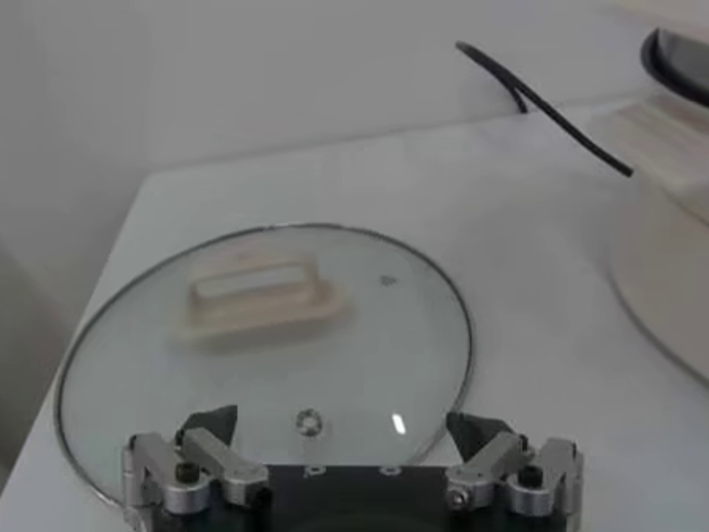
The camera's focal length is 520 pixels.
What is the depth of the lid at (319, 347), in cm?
35.2
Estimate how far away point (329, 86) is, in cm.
57.7
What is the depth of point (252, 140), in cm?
60.6
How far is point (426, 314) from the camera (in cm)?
36.1
